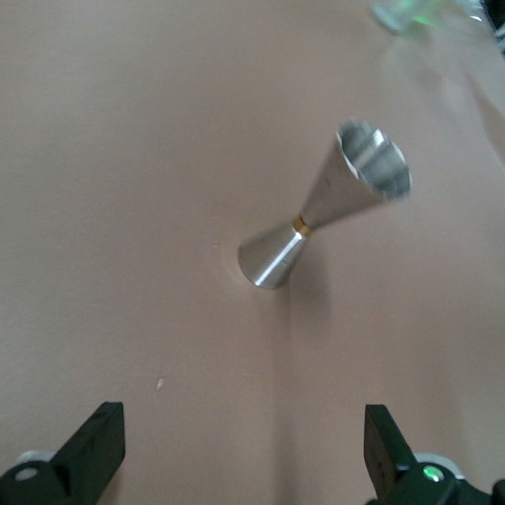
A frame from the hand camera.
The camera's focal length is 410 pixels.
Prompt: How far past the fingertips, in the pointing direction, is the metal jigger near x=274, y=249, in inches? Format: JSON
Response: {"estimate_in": 4}

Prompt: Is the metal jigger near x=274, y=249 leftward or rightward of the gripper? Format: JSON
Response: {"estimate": "right"}

